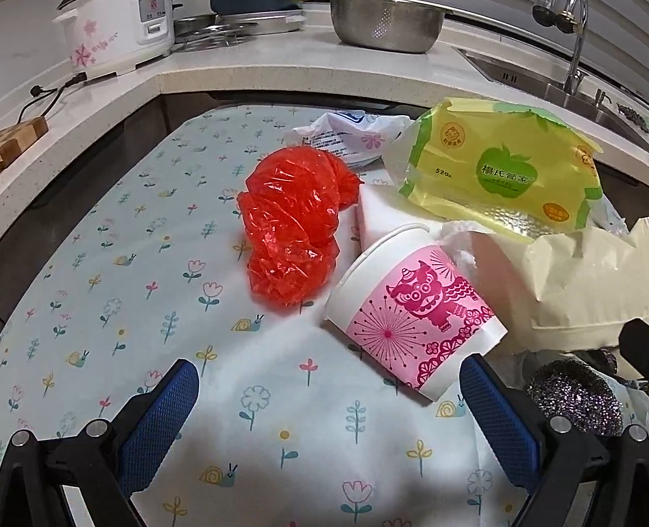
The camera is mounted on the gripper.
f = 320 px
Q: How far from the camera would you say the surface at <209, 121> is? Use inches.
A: The camera is 17.2 inches from the surface at <209, 121>.
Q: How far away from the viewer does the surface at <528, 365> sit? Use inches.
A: I'd say 6.1 inches.
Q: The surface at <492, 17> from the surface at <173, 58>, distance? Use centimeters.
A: About 92.3 centimeters apart.
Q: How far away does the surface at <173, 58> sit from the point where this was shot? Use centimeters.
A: Roughly 51.2 centimeters from the viewpoint.
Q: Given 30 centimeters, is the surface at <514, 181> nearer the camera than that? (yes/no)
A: yes
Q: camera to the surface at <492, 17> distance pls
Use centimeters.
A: 67.9 centimeters, roughly.
